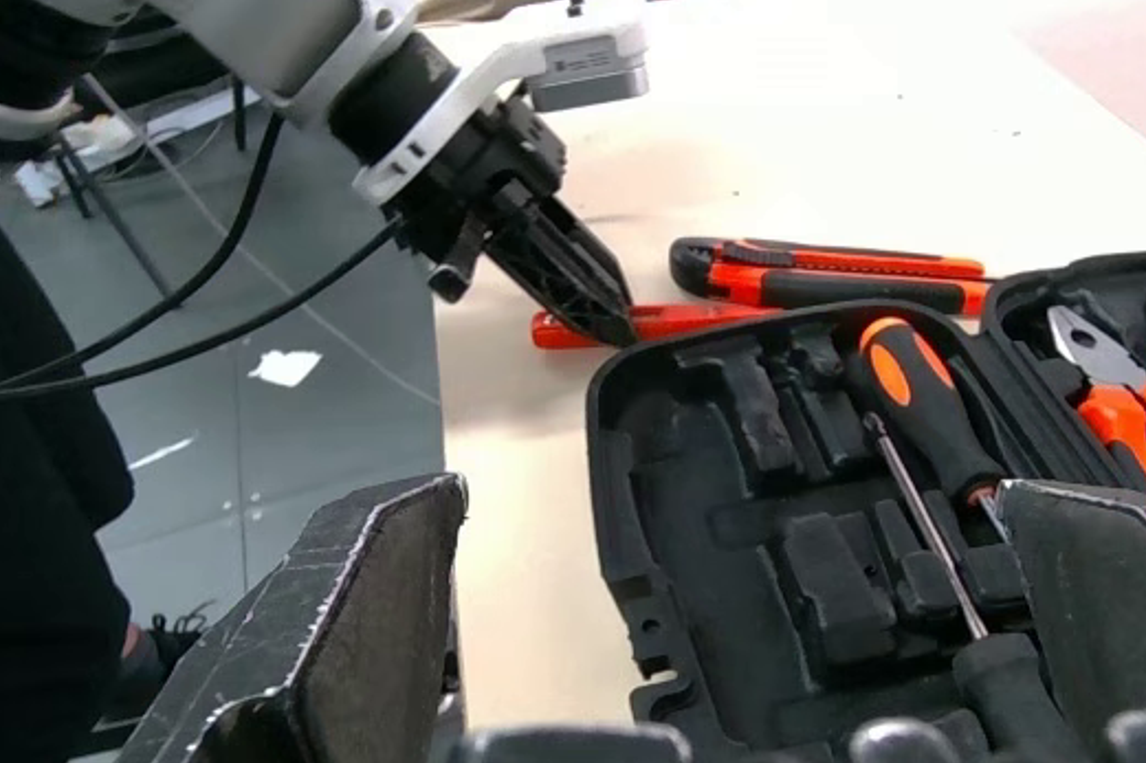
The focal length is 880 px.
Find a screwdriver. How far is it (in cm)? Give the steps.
Position in the image: (922, 405)
Edges: (913, 445), (967, 415)
Apparent size = √((967 - 913)² + (445 - 415)²) = 62 px
Physical size ≈ 2.0 cm
Distance from the camera = focal length × physical size / apparent size = 880 × 2.0 / 62 = 28.4 cm
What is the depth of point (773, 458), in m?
0.28
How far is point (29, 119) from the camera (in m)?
0.29
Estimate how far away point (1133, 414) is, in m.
0.28
